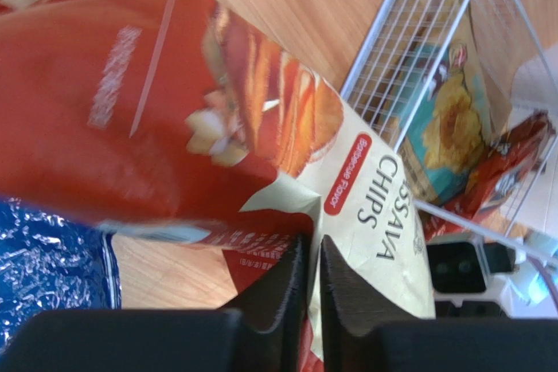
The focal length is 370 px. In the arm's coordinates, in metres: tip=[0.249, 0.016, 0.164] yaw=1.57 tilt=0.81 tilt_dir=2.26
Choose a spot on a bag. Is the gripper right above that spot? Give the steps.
Bag: pixel (140, 117)
Where the gripper would land: (175, 152)
Offset right in the picture ≈ -0.053 m
Offset up in the picture ≈ 0.053 m
Picture right, in the arm's axes = (cos(yaw), sin(yaw)) = (cos(1.57), sin(1.57)) = (0.001, 1.000)
Picture up, in the arm's axes = (-sin(yaw), cos(yaw)) = (-1.000, 0.001)
Move = offset right * picture right + offset up * picture up = -0.053 * (0.001, 1.000) + 0.053 * (-1.000, 0.001) = (-0.053, -0.053) m
New position = tip + move = (0.249, 0.016) + (-0.053, -0.053) = (0.196, -0.037) m
Length of the move = sqrt((-0.053)^2 + (-0.053)^2) = 0.075 m
Lined up (within 0.02 m)? 0.075 >= 0.02, so no
